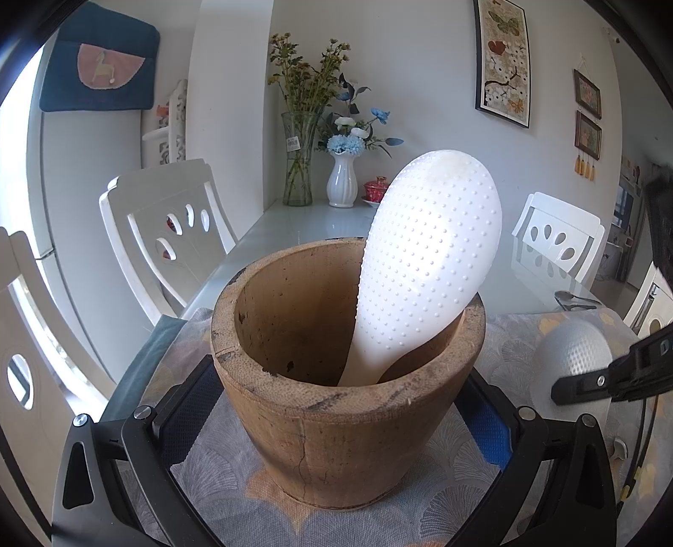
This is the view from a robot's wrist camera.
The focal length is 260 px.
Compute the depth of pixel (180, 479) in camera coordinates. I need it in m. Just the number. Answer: 0.098
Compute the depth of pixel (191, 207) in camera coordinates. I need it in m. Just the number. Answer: 0.475
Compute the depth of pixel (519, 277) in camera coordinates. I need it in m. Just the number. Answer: 0.421
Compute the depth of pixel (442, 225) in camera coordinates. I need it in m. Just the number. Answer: 0.070
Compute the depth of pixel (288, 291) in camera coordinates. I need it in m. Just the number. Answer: 0.111
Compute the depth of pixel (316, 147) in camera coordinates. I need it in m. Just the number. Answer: 0.742
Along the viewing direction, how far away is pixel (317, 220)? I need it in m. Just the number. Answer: 0.637
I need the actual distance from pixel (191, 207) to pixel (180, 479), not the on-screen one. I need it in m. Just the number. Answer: 0.506
